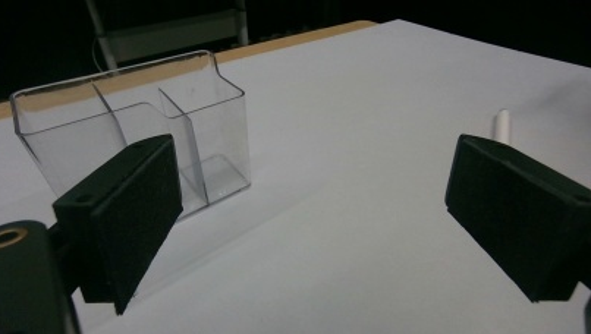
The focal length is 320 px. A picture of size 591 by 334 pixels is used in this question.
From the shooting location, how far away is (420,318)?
0.614 feet

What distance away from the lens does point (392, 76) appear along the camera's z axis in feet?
1.536

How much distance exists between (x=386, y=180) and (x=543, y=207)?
221 millimetres

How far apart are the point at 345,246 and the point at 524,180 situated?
16.6cm

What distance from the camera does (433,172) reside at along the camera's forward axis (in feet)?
0.973

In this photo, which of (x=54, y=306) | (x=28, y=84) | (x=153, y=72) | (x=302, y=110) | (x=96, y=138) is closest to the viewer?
(x=54, y=306)

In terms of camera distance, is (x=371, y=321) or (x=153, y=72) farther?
(x=153, y=72)

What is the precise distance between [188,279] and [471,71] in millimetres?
491

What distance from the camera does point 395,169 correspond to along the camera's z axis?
29.8 centimetres

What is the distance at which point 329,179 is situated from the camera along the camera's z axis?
28.6cm

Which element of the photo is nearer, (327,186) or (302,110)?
(327,186)

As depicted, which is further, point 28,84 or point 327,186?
point 28,84

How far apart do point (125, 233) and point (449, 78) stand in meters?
0.496

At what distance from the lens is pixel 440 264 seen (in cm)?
21.7

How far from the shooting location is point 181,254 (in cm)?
22.2

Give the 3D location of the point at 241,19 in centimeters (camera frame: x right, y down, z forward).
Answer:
(-31.9, -86.7, 185.6)

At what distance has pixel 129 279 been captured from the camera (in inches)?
2.81

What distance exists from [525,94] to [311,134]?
307mm

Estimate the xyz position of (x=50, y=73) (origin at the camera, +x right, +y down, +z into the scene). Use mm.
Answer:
(-1200, -456, 1530)

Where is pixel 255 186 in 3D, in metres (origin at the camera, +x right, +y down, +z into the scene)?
(-0.034, 0.017, 0.278)

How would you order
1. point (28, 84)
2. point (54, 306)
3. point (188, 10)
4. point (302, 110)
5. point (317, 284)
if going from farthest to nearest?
point (188, 10)
point (28, 84)
point (302, 110)
point (317, 284)
point (54, 306)

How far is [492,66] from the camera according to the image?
1.634 ft

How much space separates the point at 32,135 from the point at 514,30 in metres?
0.958
